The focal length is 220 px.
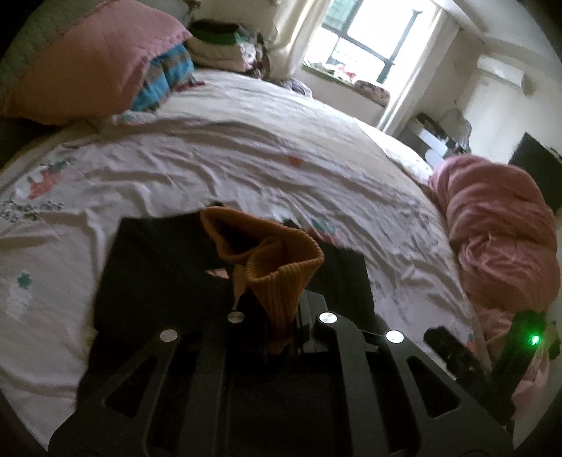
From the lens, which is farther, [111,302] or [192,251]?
[192,251]

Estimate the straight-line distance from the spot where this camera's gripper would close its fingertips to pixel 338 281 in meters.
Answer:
0.226

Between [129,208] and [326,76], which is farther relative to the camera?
[326,76]

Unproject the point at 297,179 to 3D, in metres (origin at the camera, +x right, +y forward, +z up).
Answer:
(0.039, 0.496, 0.103)

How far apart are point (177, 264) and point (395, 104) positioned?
9.855ft

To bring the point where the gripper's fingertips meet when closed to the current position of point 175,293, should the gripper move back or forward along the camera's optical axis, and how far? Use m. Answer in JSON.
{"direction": "forward", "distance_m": 0.097}

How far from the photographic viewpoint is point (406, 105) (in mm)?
2161

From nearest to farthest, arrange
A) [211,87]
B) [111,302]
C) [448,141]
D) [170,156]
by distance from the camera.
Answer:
[111,302]
[170,156]
[211,87]
[448,141]

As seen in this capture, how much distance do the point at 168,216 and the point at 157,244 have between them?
0.193 ft

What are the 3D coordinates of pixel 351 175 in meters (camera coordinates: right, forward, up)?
(0.213, 0.616, 0.146)

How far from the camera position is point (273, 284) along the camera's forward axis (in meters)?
0.079

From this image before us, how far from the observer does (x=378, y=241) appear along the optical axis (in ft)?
1.474

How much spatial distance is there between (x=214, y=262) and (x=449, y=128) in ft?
11.564

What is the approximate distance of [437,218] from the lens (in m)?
0.752

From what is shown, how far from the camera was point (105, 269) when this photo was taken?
0.657 ft

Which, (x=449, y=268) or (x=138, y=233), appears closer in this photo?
(x=138, y=233)

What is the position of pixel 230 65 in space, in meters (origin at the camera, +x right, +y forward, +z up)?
(-0.367, 1.257, 1.170)

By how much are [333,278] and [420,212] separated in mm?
544

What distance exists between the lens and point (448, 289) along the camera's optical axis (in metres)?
0.423

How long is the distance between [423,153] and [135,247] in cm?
312.1

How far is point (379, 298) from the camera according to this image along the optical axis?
34.9cm

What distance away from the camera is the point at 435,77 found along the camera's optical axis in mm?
1870

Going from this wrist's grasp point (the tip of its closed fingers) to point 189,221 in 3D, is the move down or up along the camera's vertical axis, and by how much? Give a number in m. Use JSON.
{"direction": "up", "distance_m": 0.038}

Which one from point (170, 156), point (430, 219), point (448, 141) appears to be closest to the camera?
point (170, 156)

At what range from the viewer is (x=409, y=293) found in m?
0.381

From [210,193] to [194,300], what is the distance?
20.4 cm

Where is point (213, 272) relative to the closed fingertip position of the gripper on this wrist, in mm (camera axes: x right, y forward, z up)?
(-87, 137, -28)
